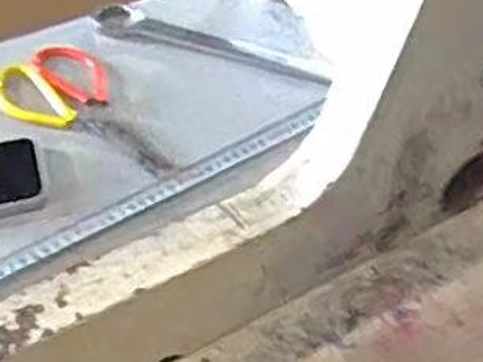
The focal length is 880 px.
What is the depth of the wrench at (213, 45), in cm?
91.2
